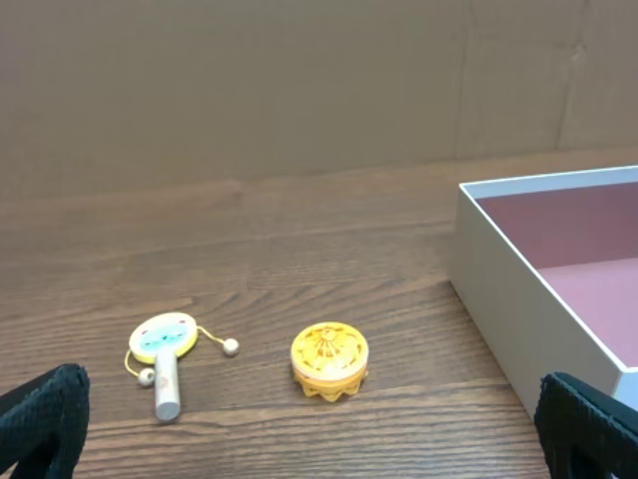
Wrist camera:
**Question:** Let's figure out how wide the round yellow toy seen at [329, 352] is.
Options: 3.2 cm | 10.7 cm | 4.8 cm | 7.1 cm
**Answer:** 4.8 cm

